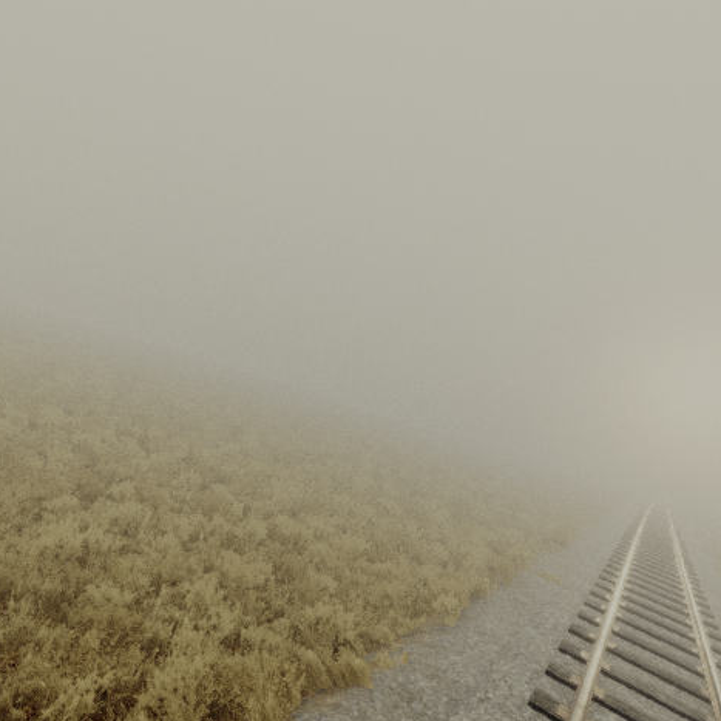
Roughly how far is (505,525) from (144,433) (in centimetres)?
1277

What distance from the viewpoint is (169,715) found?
3.99 metres

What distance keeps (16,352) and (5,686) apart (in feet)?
68.1

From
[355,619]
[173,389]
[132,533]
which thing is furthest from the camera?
[173,389]

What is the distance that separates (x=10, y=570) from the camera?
16.6ft

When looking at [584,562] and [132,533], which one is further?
[584,562]

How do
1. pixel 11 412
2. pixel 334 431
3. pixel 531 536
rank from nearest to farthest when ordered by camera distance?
pixel 11 412 → pixel 531 536 → pixel 334 431

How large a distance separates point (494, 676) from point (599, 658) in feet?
6.23

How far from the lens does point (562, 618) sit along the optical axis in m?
8.92

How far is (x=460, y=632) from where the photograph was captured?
725 cm

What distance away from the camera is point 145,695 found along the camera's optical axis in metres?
4.07

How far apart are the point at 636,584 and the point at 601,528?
11.3 m

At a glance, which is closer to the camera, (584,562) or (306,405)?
(584,562)

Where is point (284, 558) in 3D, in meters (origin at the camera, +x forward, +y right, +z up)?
(7.81, -1.24, -3.24)

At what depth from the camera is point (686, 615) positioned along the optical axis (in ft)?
39.2

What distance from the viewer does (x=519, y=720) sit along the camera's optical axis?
17.1 ft

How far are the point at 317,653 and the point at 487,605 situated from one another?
4.09m

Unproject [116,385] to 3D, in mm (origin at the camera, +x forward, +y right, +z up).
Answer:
(20366, -10446, -1139)

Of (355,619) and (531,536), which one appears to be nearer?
(355,619)

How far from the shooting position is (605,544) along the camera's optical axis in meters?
19.0
